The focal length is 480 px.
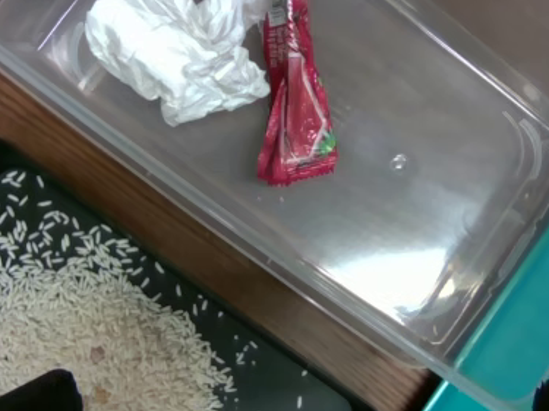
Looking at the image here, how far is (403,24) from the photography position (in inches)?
11.69

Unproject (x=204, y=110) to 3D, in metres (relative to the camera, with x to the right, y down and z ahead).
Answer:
(-0.033, -0.045, 0.234)

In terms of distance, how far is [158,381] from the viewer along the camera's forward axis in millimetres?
265

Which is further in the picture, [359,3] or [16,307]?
[359,3]

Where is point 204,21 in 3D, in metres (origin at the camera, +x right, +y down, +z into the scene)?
(-0.036, -0.095, 0.253)

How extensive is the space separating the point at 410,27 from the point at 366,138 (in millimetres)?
77

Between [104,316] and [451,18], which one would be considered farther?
[451,18]

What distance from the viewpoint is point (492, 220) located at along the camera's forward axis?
28.8cm

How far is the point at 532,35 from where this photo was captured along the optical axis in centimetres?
25.4

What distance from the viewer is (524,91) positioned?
0.29m

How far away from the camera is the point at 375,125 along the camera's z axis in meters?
0.29

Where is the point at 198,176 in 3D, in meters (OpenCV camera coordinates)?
(-0.043, -0.016, 0.280)

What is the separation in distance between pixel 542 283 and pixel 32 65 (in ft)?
1.08

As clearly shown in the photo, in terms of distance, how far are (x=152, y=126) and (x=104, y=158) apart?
3.3 centimetres

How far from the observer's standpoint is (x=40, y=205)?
0.894ft

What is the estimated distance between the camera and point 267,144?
0.26 metres

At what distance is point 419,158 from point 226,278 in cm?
13.8

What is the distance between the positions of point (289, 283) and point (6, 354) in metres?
0.16

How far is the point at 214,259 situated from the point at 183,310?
0.110 feet

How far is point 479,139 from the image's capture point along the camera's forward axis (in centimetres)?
29.3

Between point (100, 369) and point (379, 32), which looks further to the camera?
point (379, 32)
